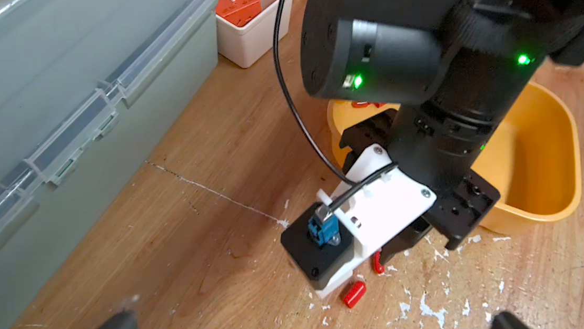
Is the small white bin at <244, 44> left or right of the gripper, and by how much?
left by 77 millimeters
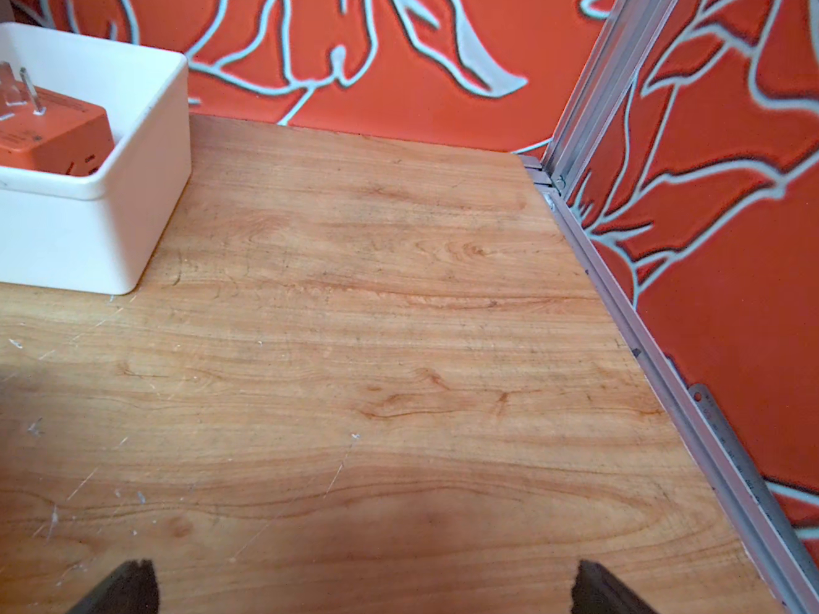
Is the small white bin at <14, 225> left or right of the gripper, and by how much?
left by 170 millimeters
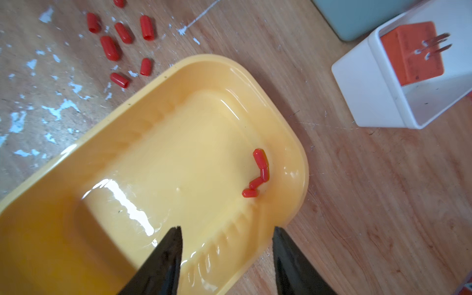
Is the small white bin at <382, 103> left or right of the gripper, and by how much?
right by 178 millimeters
